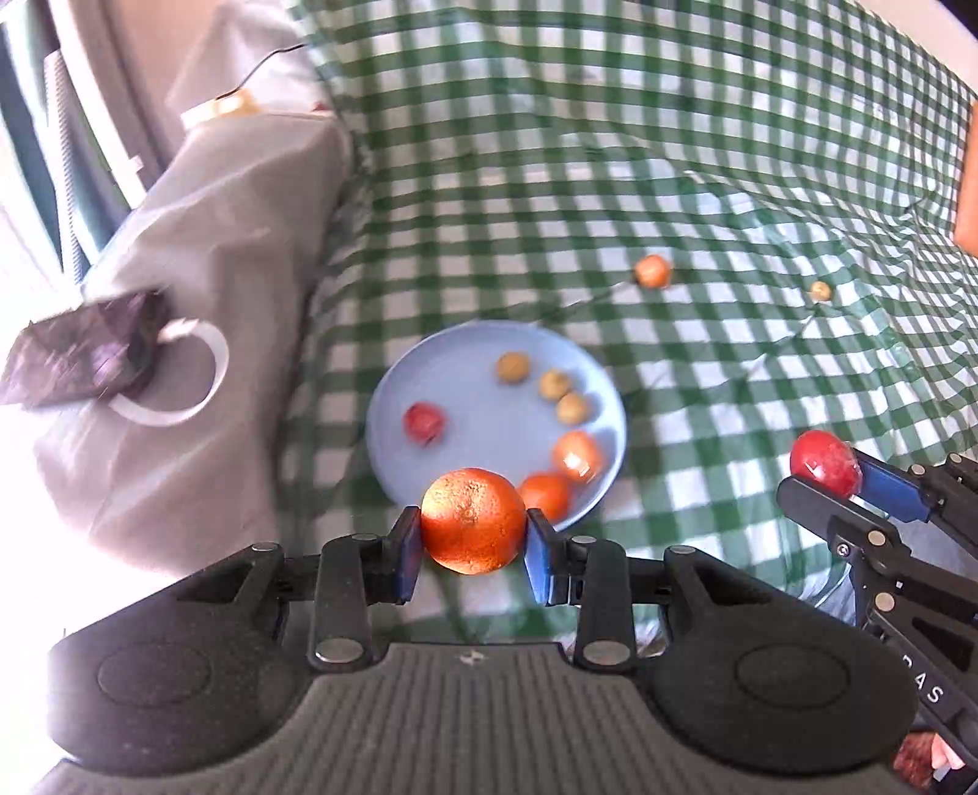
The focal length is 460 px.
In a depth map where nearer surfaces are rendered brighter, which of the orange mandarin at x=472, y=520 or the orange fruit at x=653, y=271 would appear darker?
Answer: the orange fruit
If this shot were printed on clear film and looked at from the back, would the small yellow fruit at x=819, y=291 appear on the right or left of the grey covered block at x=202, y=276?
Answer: left
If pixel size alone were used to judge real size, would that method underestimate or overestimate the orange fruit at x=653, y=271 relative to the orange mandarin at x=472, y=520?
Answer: underestimate
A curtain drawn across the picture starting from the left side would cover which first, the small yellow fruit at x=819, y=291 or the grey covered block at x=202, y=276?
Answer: the grey covered block
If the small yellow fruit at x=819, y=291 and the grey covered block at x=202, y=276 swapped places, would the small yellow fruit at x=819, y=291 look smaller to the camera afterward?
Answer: no
